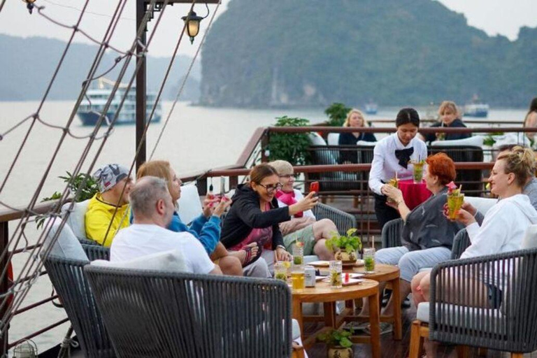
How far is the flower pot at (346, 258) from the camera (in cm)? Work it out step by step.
Endpoints: (334, 256), (357, 259)
True span ≈ 13.3 cm
Apparent span = √((357 − 334)² + (259 − 256)²) = 23 px
Focal length ≈ 1520 px
Depth = focal length × true span / apparent span = 1520 × 13.3 / 23 = 879.0 cm
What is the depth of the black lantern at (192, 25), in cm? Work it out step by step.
Endpoints: (204, 17), (190, 41)
True span ≈ 23.0 cm
Apparent span = √((204 − 190)² + (41 − 17)²) = 28 px
Depth = focal length × true span / apparent span = 1520 × 23.0 / 28 = 1248.6 cm
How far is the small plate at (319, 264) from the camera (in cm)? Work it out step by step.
Endpoints: (306, 263), (329, 264)
True span ≈ 13.0 cm
Apparent span = √((329 − 306)² + (264 − 263)²) = 23 px
Depth = focal length × true span / apparent span = 1520 × 13.0 / 23 = 859.1 cm
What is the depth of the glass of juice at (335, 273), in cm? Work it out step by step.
Endpoints: (335, 260), (335, 287)
True span ≈ 13.8 cm
Apparent span = 287 − 260 = 27 px
Depth = focal length × true span / apparent span = 1520 × 13.8 / 27 = 776.9 cm
